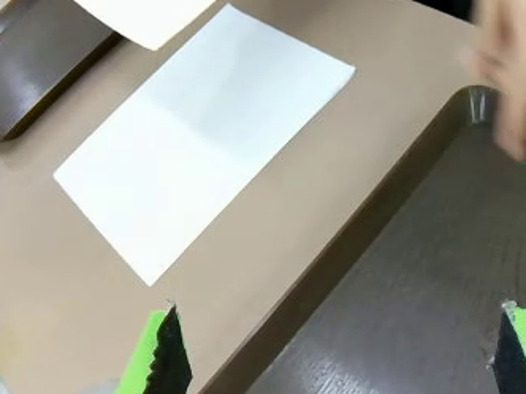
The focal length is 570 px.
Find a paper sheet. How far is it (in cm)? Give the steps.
Location: (186, 143)
Edge pixels: (100, 230), (292, 38)
Apparent size = sqrt((292 - 100)**2 + (230 - 38)**2) = 272 px
True size ~ 29.4 cm
Distance = focal length * true size / apparent size = 570 * 29.4 / 272 = 61.6 cm
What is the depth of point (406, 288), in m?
0.440
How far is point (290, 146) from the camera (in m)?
0.551
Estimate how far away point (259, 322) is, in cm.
45.8
